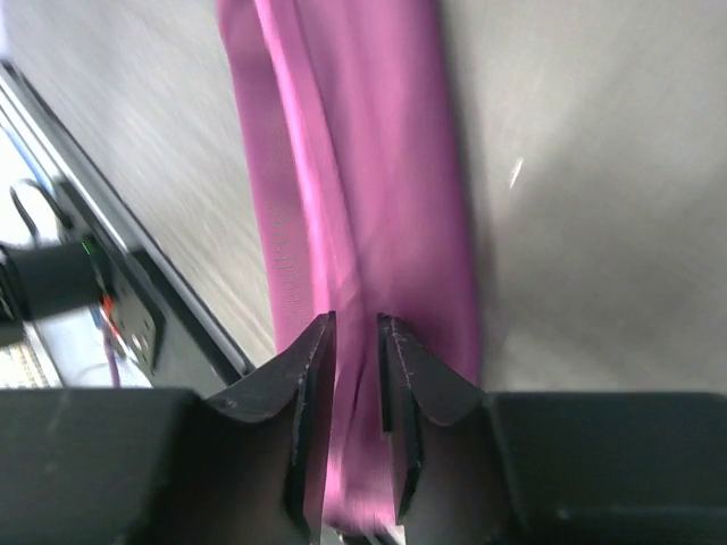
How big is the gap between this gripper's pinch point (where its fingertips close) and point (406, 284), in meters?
0.022

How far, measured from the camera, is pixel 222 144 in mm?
222

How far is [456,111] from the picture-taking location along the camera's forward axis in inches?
5.21

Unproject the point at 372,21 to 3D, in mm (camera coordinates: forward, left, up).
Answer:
(131, -2, 74)

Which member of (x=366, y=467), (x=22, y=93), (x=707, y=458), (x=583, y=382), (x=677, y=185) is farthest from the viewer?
(x=22, y=93)

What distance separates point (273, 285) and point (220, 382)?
0.441 ft

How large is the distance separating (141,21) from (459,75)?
20.8 centimetres

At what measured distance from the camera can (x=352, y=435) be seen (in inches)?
6.11

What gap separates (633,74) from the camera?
100 millimetres

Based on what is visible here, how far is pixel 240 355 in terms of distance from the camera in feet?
0.947

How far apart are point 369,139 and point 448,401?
9.2 centimetres

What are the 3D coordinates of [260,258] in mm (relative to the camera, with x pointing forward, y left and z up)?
(224, 53, 7)

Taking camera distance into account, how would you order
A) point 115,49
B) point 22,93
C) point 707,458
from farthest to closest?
1. point 22,93
2. point 115,49
3. point 707,458

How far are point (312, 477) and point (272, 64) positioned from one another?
0.460ft

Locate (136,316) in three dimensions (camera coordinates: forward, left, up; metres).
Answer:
(0.341, 0.176, -0.034)

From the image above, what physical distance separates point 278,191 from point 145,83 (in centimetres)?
15.2

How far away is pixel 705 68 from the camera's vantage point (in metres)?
0.092

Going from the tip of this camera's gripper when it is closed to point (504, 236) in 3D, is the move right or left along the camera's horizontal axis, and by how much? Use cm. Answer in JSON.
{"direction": "right", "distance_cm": 4.4}

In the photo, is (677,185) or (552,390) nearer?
(677,185)

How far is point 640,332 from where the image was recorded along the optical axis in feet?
0.372

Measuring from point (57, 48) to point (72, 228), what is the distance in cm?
14.9

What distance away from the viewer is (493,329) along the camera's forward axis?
14.3 centimetres

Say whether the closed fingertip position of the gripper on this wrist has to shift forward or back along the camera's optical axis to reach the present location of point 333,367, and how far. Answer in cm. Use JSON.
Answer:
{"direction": "back", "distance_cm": 2.3}

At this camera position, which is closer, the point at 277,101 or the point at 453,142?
the point at 453,142

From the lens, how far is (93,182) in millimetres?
369

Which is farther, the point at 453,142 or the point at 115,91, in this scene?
the point at 115,91

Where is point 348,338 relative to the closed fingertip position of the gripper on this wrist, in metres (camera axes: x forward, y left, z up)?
(0.006, 0.003, -0.005)
